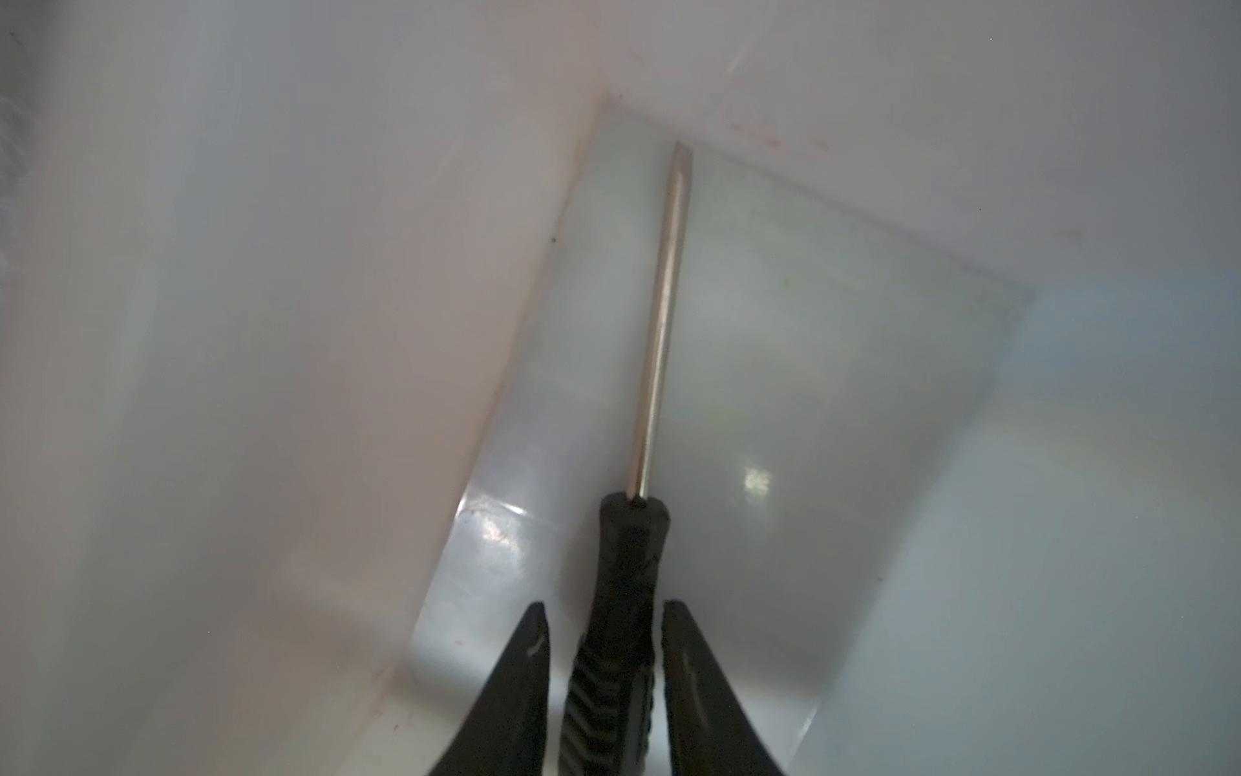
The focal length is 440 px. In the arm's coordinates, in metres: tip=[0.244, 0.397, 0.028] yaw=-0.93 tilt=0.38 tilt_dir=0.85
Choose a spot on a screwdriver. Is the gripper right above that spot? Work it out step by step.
Screwdriver: at (605, 729)
Where the gripper would land: (613, 631)
Error right in the image ~ -0.001 m
Error up in the image ~ -0.016 m
Image right, in the arm's axes = (cos(yaw), sin(yaw)) = (cos(-0.93), sin(-0.93)) = (0.598, -0.802)
Image up, in the arm's axes = (-sin(yaw), cos(yaw)) = (0.802, 0.598)
Move = error right * image right + error up * image up = -0.001 * (0.598, -0.802) + (-0.016) * (0.802, 0.598) = (-0.013, -0.009) m
New position = tip + move = (0.244, 0.397) + (-0.013, -0.009) = (0.231, 0.388) m
Distance to move = sqrt((-0.013)**2 + (-0.009)**2) = 0.016 m
Lined up (within 0.02 m)? 0.016 < 0.02, so yes
